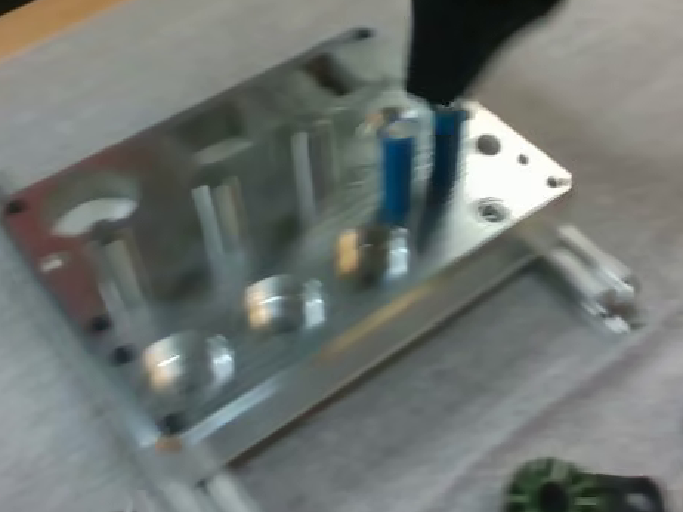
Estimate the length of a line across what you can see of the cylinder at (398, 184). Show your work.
Physical size ≈ 5.1 cm
Endpoints: (398, 120), (398, 224)
Apparent size = 224 - 120 = 104 px
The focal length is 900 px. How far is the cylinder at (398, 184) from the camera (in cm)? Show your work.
Depth = focal length · physical size / apparent size = 900 · 5.1 / 104 = 44.1 cm
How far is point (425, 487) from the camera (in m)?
0.407
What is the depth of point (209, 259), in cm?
42.5
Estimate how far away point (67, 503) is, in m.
0.409
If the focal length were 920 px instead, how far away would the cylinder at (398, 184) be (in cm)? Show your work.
Depth = focal length · physical size / apparent size = 920 · 5.1 / 104 = 45.1 cm
